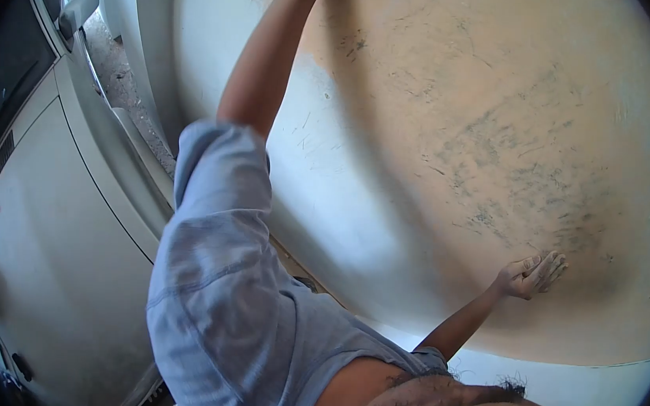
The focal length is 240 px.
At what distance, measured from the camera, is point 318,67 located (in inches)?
13.85

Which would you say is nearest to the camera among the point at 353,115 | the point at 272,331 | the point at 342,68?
the point at 272,331

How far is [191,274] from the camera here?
150 mm

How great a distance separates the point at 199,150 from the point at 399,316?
3.368ft

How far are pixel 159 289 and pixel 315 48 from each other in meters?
0.37

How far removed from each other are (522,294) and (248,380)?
16.62 inches

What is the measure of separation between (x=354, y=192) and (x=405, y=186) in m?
0.15

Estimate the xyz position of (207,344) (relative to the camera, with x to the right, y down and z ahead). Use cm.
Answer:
(-7.8, 9.4, 12.7)

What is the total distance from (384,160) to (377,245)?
0.960ft

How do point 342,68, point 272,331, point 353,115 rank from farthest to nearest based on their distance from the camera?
point 353,115 > point 342,68 > point 272,331

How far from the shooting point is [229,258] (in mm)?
170

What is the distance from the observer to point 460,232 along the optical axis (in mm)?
393

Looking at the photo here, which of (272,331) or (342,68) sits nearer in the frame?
(272,331)

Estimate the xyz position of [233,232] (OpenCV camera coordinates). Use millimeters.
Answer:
(-74, 24, 186)

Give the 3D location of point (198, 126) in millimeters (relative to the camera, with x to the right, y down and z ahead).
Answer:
(-140, -84, 231)

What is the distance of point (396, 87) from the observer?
0.29 metres

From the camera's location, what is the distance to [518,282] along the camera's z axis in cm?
29.2

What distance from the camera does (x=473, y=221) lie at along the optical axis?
1.160ft

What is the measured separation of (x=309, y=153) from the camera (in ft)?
1.84

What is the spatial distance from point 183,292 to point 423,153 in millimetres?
348

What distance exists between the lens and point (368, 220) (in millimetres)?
584
